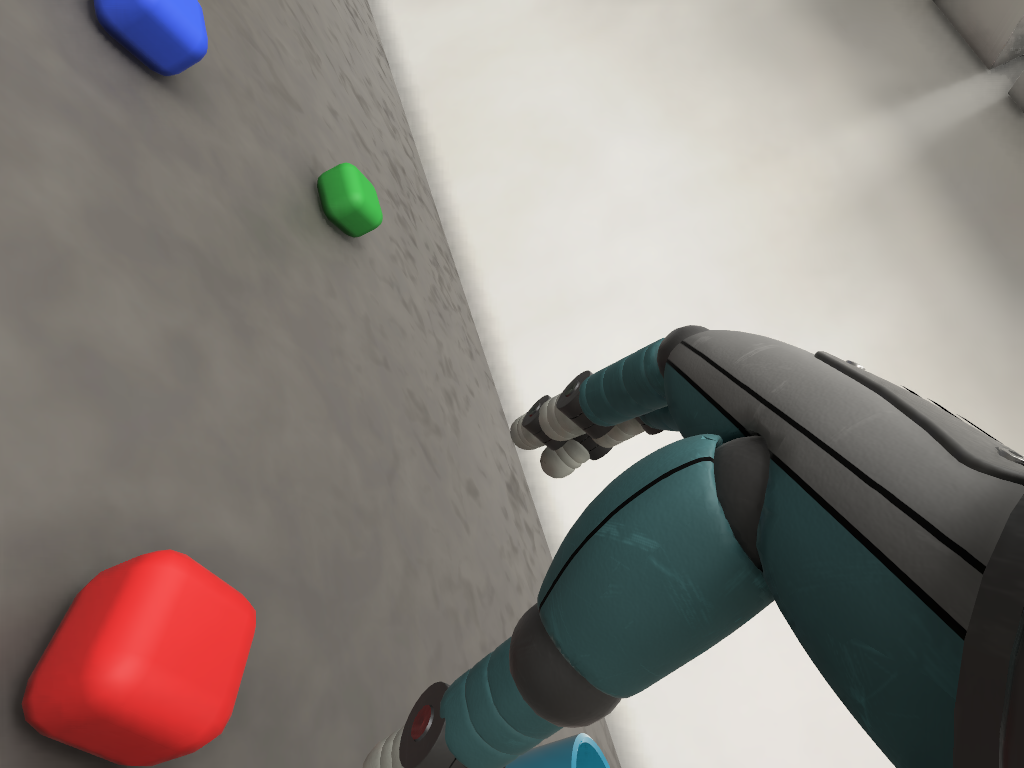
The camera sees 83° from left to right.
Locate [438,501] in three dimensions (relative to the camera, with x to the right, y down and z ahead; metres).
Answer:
(-0.061, 0.098, 0.482)

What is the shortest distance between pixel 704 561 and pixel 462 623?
39.9 cm

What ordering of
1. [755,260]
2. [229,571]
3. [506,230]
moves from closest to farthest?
[229,571]
[755,260]
[506,230]

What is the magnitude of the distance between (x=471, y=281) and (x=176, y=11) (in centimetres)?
61.8

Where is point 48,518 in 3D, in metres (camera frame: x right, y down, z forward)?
(-0.148, 0.043, 0.185)

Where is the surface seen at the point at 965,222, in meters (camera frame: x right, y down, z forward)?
(0.567, -0.202, 0.723)

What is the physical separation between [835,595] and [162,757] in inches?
7.60

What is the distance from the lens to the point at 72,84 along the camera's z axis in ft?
0.895

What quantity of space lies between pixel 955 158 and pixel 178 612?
95.2 centimetres

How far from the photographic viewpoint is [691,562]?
7.2 cm

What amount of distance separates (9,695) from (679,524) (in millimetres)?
191

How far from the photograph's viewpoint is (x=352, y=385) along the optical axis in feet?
1.375

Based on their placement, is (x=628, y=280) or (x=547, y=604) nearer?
(x=547, y=604)

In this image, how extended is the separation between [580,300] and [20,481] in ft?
2.413

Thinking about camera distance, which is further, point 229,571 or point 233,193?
point 233,193

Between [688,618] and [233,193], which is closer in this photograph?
[688,618]

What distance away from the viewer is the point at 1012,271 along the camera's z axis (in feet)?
2.278

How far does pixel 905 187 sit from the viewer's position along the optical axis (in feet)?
2.475

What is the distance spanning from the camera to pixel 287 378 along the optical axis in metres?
0.344

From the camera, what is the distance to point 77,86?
0.275m

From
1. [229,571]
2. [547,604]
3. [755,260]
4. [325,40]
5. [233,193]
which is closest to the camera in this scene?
[547,604]

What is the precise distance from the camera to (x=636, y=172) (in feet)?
2.876

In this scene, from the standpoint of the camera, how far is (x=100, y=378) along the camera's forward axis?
0.224 metres
